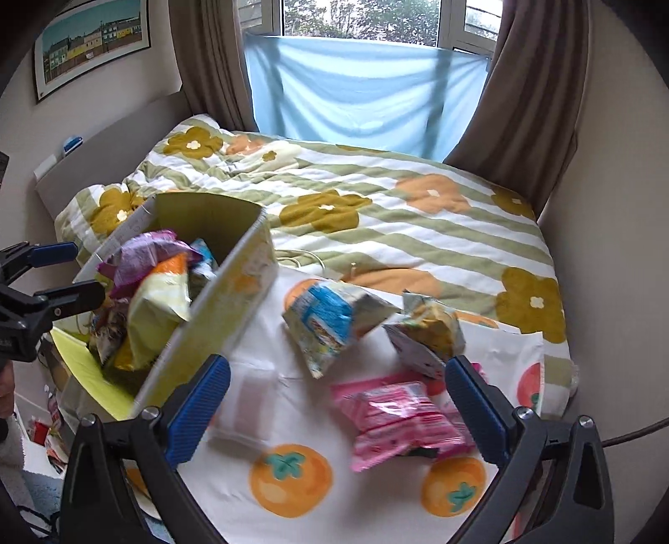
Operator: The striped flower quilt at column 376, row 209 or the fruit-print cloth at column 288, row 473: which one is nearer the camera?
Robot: Closer: the fruit-print cloth
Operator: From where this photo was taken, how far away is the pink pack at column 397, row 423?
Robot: Estimated at 236 mm.
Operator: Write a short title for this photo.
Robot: Robot grippers beside snack-like packets in a bedroom.
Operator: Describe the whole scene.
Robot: A bed with a striped, flowered cover stands by a window with brown curtains and a light blue cloth across its lower part. In front of it, a white cloth printed with orange fruit holds several shiny packets, beside an open box with more packets inside. Dark gripper arms with blue pads reach in from the edges.
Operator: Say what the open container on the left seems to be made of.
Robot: Cardboard
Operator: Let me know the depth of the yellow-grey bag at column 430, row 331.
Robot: Depth: 302 mm.
